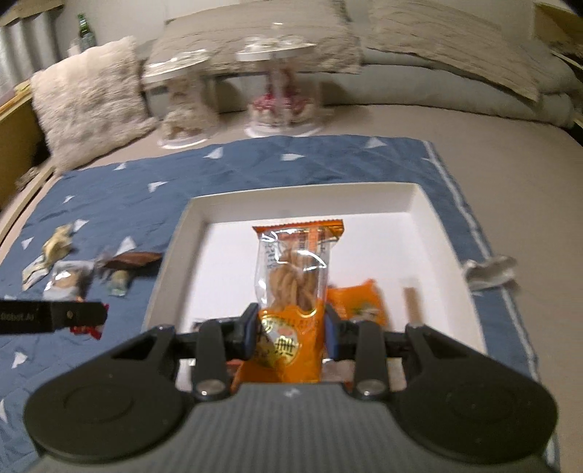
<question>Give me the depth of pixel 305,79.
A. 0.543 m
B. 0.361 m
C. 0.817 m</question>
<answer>A</answer>
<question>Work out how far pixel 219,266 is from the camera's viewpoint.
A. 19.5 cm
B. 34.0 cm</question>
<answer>B</answer>
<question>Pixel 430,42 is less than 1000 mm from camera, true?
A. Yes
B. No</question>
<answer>A</answer>
